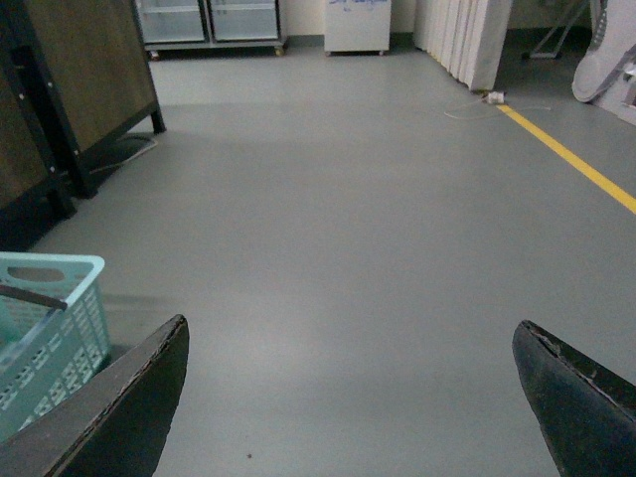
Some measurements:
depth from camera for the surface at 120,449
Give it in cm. 7.1 cm
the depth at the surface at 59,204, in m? 1.173 m
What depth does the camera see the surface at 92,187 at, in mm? 1290 mm
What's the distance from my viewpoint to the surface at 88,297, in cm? 66.1 cm
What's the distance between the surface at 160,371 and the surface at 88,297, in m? 0.681 m
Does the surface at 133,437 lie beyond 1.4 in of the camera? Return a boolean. true
